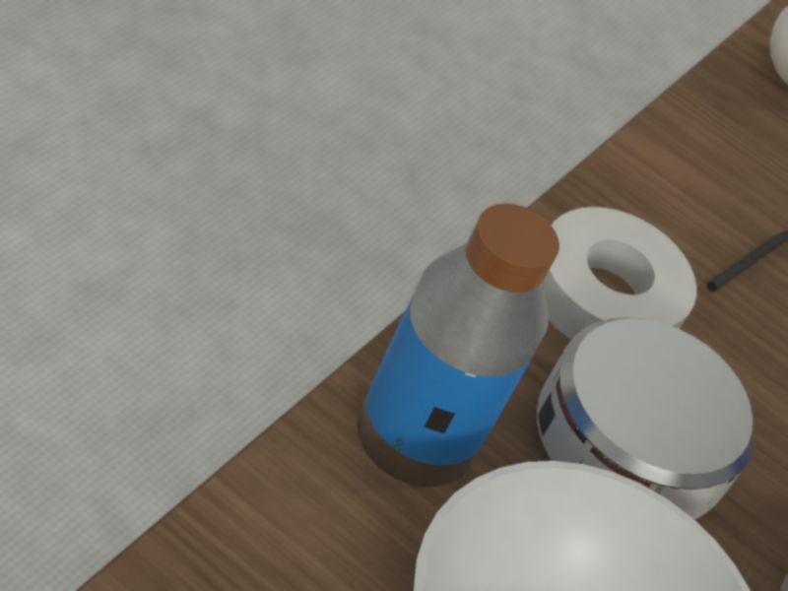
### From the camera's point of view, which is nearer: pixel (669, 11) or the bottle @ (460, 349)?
the bottle @ (460, 349)

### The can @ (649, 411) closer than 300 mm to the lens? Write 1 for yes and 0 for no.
0

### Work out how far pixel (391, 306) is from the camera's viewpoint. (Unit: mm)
approx. 1870 mm

